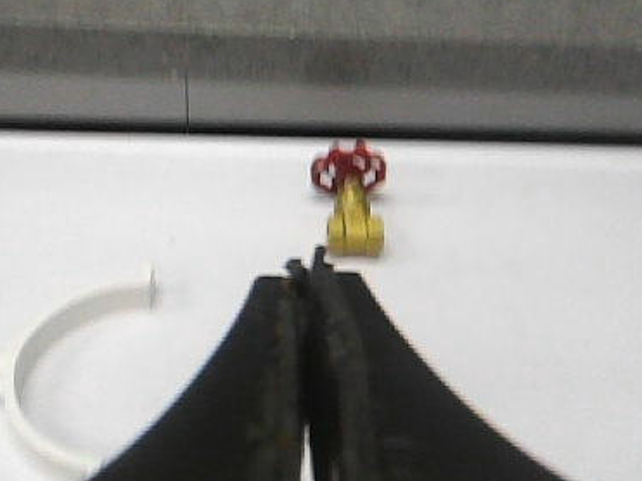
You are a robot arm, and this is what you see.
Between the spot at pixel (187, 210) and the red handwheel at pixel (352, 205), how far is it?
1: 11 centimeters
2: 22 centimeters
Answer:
1
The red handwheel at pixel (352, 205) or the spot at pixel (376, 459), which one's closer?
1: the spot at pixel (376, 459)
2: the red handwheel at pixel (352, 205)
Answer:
1
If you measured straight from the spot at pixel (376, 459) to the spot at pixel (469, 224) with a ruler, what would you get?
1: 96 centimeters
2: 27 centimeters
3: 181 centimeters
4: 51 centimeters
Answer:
4
